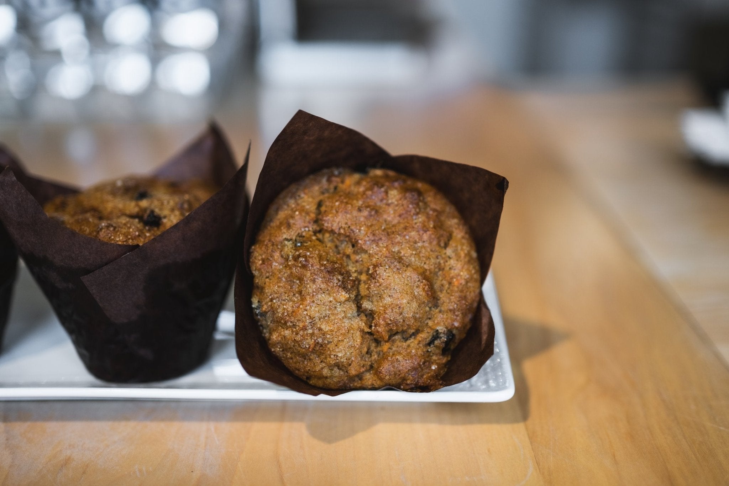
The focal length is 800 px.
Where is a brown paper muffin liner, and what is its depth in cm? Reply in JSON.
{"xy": [362, 154], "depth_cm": 28.4}
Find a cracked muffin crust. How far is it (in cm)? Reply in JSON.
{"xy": [363, 280], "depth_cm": 25.6}
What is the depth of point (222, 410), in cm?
26.9
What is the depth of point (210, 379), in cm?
27.4
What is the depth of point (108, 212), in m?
0.269
